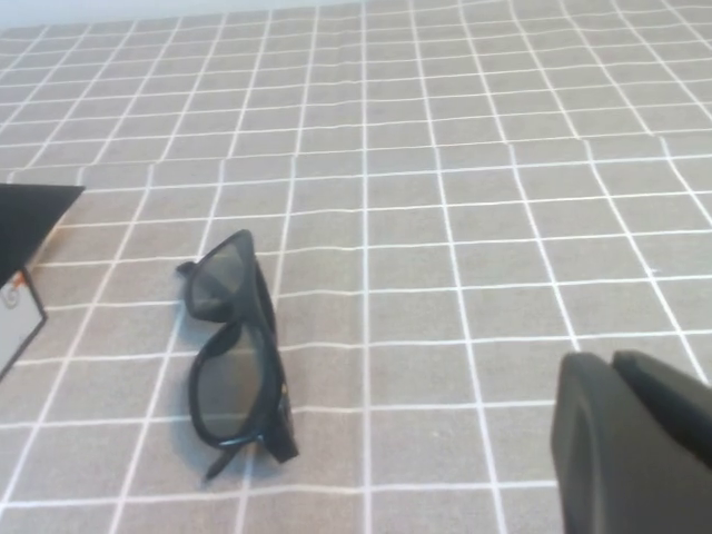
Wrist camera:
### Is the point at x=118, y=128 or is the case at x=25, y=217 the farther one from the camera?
The point at x=118, y=128.

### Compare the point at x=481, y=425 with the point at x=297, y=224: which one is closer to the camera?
The point at x=481, y=425.

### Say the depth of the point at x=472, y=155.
467 millimetres.

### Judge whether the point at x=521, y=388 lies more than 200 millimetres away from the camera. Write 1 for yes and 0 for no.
1

